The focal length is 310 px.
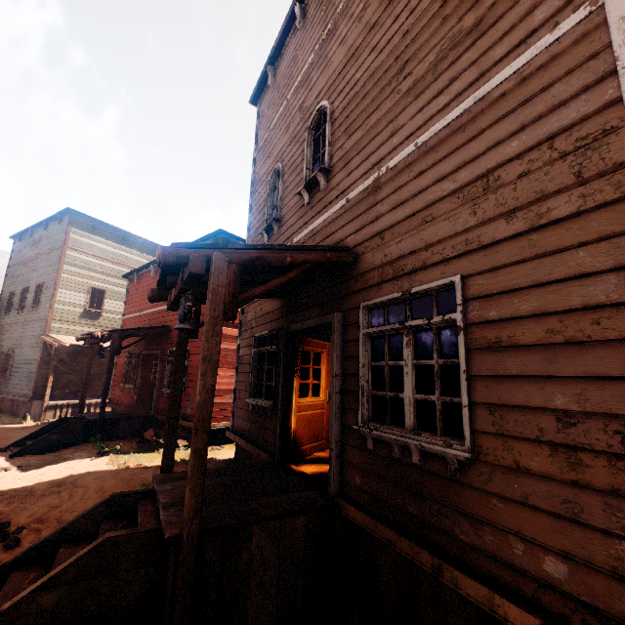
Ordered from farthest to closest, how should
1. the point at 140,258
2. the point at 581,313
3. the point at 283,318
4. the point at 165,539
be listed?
the point at 140,258 → the point at 283,318 → the point at 165,539 → the point at 581,313

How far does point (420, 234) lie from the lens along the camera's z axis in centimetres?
326

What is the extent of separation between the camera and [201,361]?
304 centimetres

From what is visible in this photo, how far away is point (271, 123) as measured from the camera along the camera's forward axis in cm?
846

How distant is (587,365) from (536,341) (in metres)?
0.31

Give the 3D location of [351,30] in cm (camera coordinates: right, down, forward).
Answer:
(65, -473, 524)

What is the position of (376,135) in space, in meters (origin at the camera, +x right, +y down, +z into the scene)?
(0.86, -2.38, 4.19)

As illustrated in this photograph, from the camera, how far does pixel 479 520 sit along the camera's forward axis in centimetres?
238

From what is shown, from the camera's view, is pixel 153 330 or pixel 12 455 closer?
pixel 12 455

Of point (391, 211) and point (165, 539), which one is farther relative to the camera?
point (391, 211)

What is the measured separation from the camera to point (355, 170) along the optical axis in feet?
14.9

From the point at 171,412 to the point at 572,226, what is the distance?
520 centimetres

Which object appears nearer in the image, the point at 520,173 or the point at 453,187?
the point at 520,173

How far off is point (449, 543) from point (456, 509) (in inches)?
11.9

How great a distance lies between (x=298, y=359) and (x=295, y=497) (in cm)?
234

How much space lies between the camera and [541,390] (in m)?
2.13

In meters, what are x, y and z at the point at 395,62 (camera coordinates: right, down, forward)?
(1.07, -3.26, 4.07)

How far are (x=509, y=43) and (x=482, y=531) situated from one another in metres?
3.99

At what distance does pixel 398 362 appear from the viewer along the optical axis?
337 cm

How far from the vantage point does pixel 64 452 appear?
28.5ft

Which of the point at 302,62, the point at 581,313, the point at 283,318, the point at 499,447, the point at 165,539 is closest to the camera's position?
the point at 581,313

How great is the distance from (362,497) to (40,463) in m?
8.55

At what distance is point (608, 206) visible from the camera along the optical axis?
195cm
